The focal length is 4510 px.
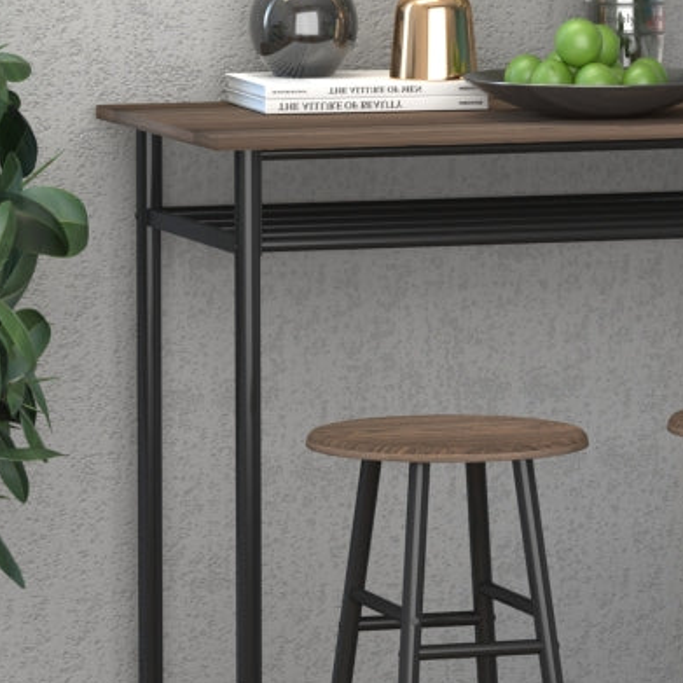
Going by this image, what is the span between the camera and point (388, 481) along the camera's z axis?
6240 mm

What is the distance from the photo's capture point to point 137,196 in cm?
597

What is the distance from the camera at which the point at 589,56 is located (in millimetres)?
5619

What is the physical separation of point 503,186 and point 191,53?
511mm

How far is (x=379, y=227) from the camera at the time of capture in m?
5.55

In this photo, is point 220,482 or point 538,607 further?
point 220,482

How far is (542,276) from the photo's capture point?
630 cm

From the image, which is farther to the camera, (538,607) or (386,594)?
(386,594)

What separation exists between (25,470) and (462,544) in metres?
0.73

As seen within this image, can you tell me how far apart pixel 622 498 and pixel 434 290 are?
43 cm

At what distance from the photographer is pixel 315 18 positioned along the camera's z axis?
19.0 ft

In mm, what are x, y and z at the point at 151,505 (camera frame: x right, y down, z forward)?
(-252, 217, 5962)

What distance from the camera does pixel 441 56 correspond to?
19.2 ft

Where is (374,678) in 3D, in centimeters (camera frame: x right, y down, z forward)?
(5, 47, 625)

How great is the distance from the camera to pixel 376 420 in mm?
5299

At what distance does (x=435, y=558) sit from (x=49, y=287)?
700mm

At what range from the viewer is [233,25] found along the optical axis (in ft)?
19.9

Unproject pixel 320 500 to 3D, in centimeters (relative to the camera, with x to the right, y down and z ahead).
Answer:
(-3, 22, 619)

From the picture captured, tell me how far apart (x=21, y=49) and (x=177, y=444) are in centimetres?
58

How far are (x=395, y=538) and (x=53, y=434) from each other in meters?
0.53
